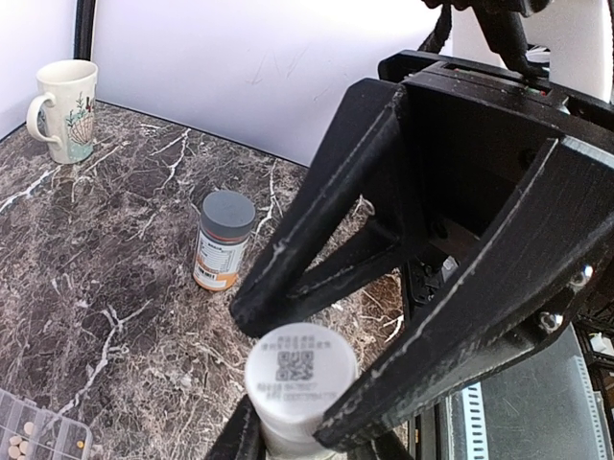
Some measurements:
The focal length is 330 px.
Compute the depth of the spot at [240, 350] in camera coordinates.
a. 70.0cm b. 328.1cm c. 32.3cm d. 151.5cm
c
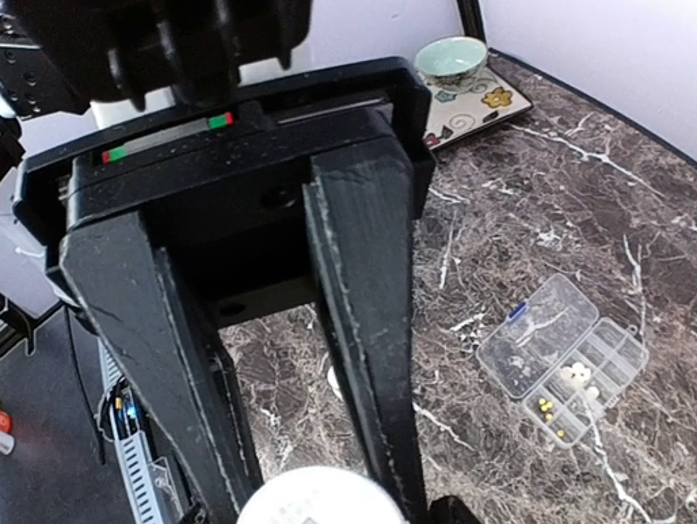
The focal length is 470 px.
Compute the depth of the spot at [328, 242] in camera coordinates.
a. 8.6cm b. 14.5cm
a
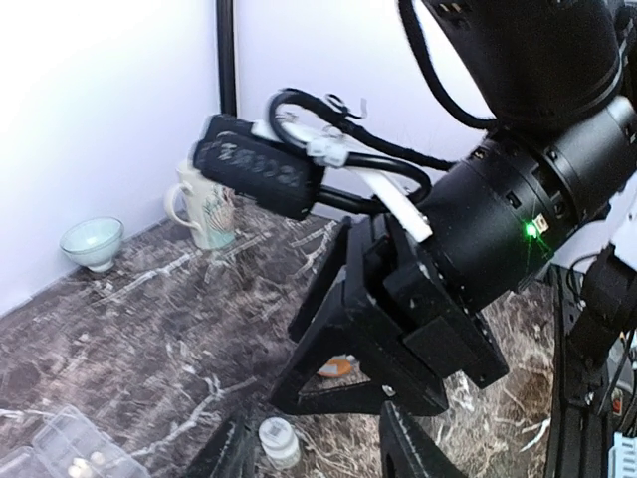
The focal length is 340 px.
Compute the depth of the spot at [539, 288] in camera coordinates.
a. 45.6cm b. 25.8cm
a
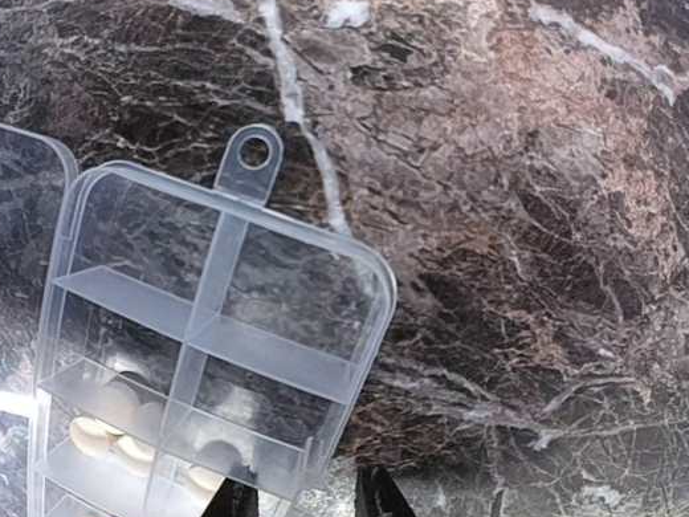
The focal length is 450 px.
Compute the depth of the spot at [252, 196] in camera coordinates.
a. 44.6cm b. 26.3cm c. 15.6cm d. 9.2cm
d
